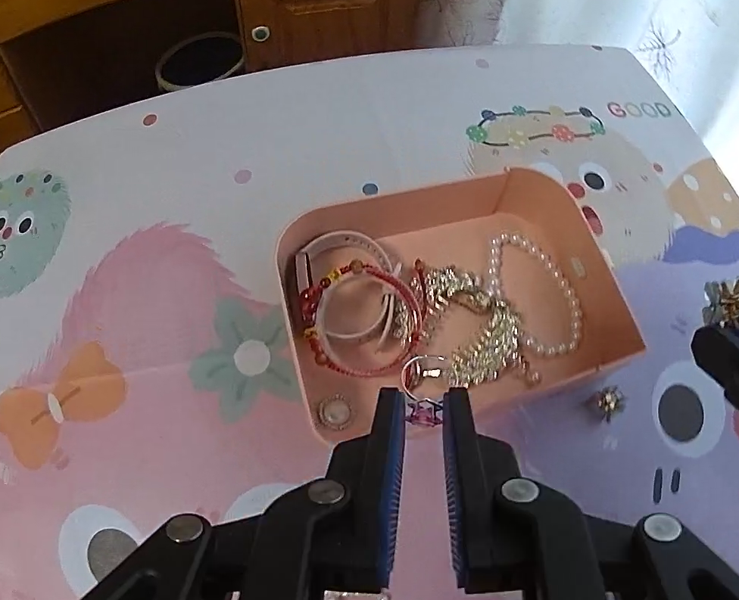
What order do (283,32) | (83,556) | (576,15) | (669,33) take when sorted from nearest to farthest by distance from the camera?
(83,556), (669,33), (576,15), (283,32)

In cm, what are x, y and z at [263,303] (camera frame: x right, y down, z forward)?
(-6.3, 0.2, 27.4)

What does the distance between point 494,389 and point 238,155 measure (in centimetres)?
23.6

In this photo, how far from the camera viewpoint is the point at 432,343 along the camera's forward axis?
0.26m

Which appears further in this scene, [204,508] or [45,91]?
[45,91]

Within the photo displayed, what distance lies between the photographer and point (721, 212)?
12.52 inches

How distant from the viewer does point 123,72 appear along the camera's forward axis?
3.039ft

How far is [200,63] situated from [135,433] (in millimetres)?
1028

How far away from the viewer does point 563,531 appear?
0.211 feet

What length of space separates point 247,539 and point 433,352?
19.8 cm

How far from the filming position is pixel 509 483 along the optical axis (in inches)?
3.16

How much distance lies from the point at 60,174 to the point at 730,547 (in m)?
0.57

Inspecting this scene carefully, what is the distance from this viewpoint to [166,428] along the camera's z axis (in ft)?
0.79

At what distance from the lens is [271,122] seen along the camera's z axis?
0.33m

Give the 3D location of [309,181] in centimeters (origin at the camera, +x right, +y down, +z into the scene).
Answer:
(-4.2, -8.1, 31.1)

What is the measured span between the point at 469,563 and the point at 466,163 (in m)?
0.30

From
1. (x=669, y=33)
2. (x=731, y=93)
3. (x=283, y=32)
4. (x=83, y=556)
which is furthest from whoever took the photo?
(x=283, y=32)

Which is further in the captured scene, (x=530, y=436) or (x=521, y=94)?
(x=521, y=94)

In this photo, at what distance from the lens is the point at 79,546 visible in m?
0.21

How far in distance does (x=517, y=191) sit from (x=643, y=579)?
0.843 ft

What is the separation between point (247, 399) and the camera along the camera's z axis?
250 mm

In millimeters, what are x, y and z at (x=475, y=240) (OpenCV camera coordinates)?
(68, -38, 293)

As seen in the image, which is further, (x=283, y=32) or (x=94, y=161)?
(x=283, y=32)
